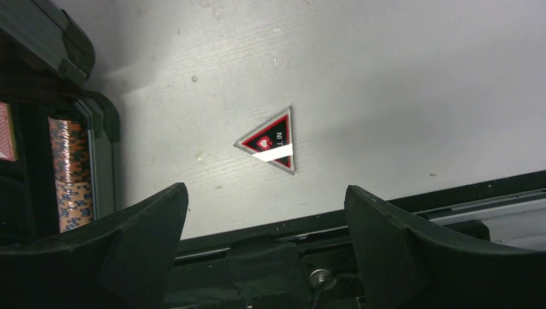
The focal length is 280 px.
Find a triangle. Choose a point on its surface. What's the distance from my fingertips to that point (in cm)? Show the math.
Where the fingertips would meet: at (265, 188), depth ≈ 14.9 cm
Triangle: at (266, 141), depth ≈ 29.1 cm
Forward = object depth - fingertip depth = 29.1 - 14.9 = 14.2 cm
Right of the fingertips ≈ -0.2 cm
Down from the fingertips ≈ -3.1 cm
Straight-line distance = √(forward² + right² + down²) = √(14.2² + (-0.2)² + (-3.1)²) = 14.5 cm
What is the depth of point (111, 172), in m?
0.303
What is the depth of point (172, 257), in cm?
12.4
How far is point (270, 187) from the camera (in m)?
0.309
